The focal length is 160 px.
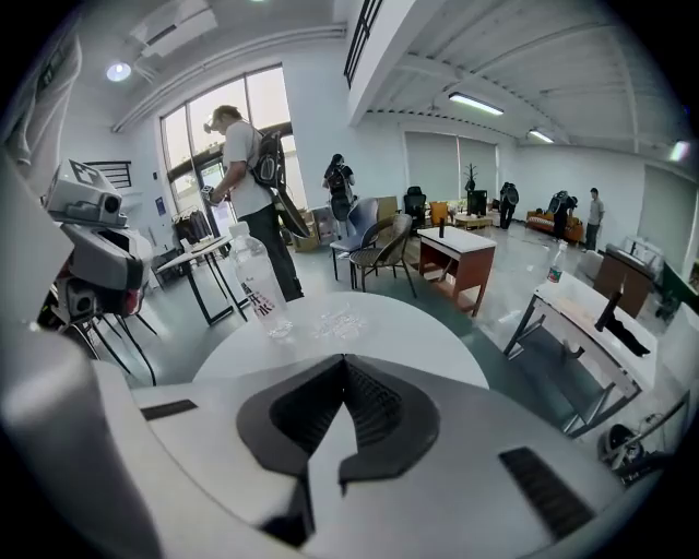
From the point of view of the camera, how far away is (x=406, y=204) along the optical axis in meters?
3.597

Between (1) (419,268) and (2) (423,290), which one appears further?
(1) (419,268)

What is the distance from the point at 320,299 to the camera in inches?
16.65

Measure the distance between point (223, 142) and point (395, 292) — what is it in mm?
4911

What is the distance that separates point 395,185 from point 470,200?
2079mm

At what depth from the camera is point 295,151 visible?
312.0 centimetres

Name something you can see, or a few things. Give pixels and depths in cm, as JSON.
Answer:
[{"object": "bottle", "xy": [260, 286], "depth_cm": 25.9}]

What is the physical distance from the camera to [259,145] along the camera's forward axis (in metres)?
0.870

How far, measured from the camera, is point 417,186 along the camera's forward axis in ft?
11.069

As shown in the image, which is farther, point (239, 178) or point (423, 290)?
point (423, 290)

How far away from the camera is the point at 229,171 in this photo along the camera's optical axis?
0.797 m

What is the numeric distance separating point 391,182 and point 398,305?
13.087ft

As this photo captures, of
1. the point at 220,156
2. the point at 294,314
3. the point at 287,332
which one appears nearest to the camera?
the point at 287,332

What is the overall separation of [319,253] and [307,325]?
2.715 m

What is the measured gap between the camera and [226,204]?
346.5 cm

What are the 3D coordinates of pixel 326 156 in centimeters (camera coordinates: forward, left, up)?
(309.3, 43.2, 255.4)

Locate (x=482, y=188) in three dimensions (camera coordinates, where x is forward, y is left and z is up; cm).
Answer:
(381.5, -411.0, 263.7)

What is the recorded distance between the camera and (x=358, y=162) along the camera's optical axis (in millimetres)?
3232
